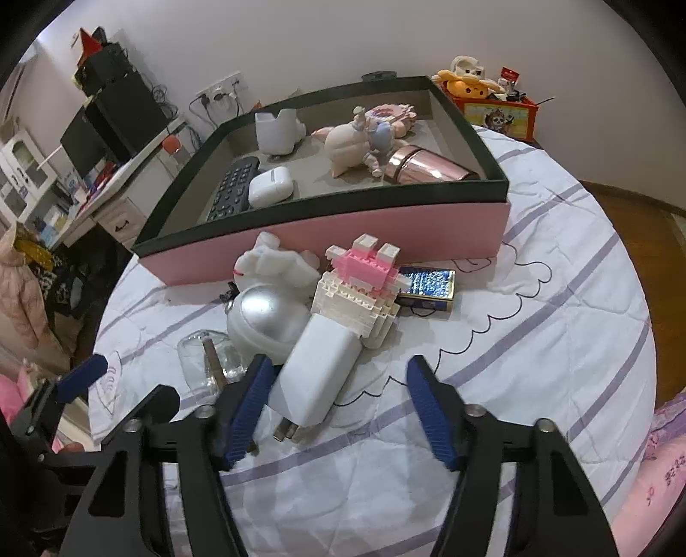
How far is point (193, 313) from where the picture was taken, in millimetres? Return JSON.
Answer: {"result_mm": 191}
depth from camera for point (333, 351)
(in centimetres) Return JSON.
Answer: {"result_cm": 11}
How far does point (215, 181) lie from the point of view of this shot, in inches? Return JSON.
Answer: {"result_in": 11}
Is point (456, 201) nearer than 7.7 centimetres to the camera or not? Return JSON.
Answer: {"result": false}
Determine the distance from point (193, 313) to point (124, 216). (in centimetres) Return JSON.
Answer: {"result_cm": 97}
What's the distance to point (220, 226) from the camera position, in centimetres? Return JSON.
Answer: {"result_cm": 15}
